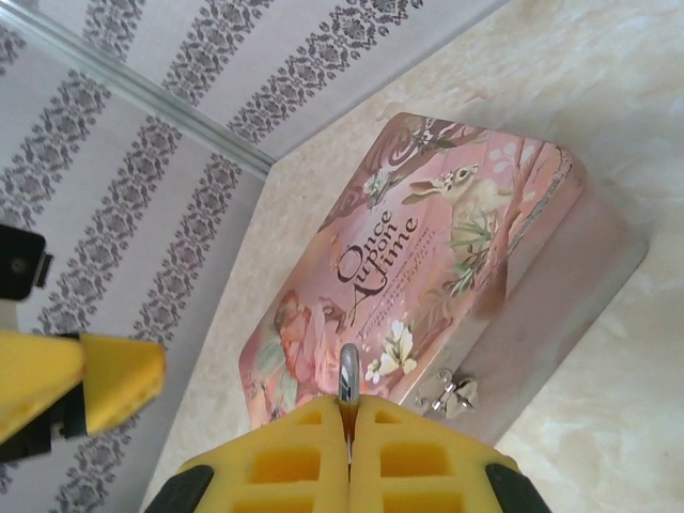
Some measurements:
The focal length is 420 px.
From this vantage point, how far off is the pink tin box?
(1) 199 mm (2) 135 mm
(1)
